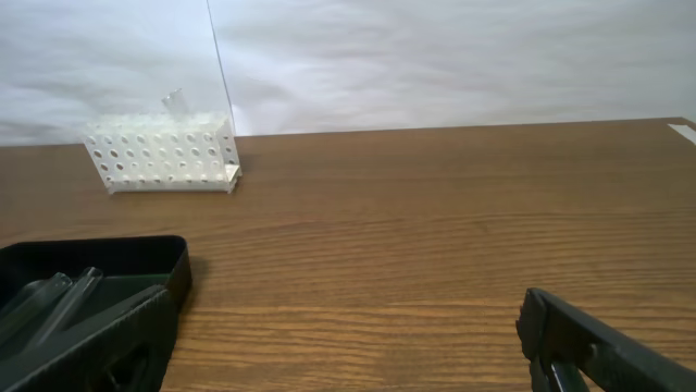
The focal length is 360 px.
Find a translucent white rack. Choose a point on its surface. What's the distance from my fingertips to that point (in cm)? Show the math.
Where the fingertips would meet: at (347, 309), depth ~ 9.9 cm
Translucent white rack: at (156, 151), depth ~ 45.2 cm
Forward = object depth - fingertip depth = 45.2 - 9.9 = 35.3 cm
Right of the fingertips ~ -24.3 cm
Down from the fingertips ~ -9.1 cm
Straight-line distance = sqrt(forward**2 + right**2 + down**2) = sqrt(35.3**2 + (-24.3)**2 + (-9.1)**2) = 43.8 cm
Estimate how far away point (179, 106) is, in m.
0.448
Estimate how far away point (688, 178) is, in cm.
44.8
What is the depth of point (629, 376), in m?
0.062
